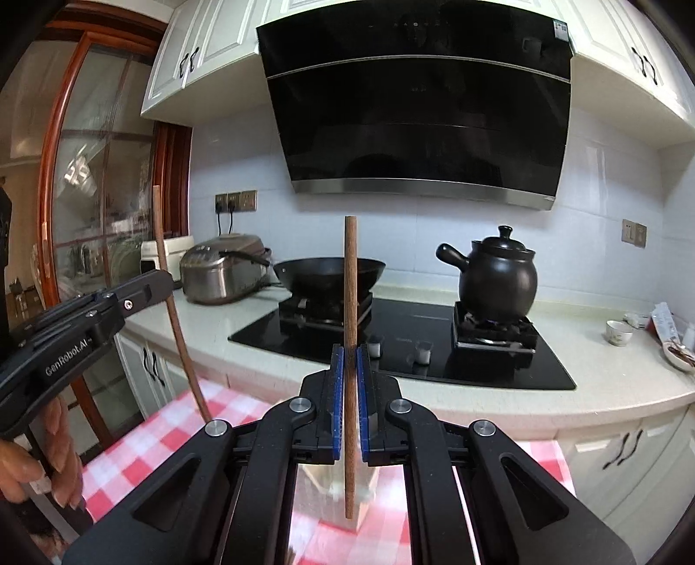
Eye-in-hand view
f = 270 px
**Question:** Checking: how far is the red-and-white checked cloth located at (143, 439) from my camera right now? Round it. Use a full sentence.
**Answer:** The camera is separated from the red-and-white checked cloth located at (143, 439) by 0.34 m.

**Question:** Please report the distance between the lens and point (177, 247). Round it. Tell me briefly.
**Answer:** The distance between the lens and point (177, 247) is 0.97 m.

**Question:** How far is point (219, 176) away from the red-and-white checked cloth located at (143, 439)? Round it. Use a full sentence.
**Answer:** The vector from point (219, 176) to the red-and-white checked cloth located at (143, 439) has a length of 1.16 m.

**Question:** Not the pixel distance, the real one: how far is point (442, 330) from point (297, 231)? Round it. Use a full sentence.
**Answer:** Measured point to point, point (442, 330) and point (297, 231) are 0.68 m apart.

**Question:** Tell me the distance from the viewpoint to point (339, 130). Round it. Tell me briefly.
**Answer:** The scene depth at point (339, 130) is 0.71 m.

